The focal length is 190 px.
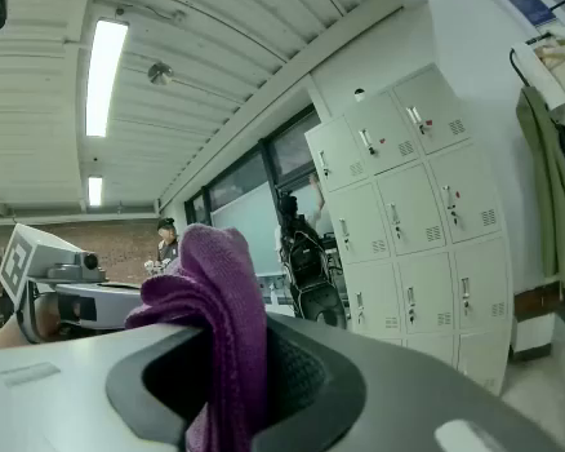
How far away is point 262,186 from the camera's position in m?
2.802

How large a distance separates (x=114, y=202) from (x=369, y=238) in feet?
15.967

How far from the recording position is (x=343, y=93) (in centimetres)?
160.5

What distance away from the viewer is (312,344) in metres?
0.075

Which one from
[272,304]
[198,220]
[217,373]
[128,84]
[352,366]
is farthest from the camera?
[198,220]

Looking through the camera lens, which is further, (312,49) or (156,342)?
(312,49)

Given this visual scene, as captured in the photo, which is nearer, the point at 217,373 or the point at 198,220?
the point at 217,373

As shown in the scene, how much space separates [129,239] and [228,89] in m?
3.953

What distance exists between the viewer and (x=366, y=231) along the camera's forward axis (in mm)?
1151

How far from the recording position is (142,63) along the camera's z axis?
113.6 centimetres

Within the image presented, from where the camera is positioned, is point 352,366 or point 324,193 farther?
point 324,193

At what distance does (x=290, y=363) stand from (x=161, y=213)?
5131mm

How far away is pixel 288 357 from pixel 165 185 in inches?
174.94

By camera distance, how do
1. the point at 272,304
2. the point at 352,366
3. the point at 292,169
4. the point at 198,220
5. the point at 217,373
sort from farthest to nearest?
the point at 198,220 → the point at 272,304 → the point at 292,169 → the point at 217,373 → the point at 352,366

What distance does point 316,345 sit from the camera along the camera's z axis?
74mm

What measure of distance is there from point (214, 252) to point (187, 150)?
10.868ft

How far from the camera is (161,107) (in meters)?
1.748

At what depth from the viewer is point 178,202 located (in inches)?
159.14

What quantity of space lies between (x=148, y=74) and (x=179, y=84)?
1.937 feet

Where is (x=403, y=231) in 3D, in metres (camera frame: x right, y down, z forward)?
(0.670, 0.035, 1.034)

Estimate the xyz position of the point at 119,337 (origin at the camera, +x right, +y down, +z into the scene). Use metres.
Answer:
(-0.065, 0.048, 0.058)

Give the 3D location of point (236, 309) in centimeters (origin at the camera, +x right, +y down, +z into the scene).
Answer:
(-2.0, 3.9, 8.5)

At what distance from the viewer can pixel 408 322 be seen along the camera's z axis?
102.0 centimetres
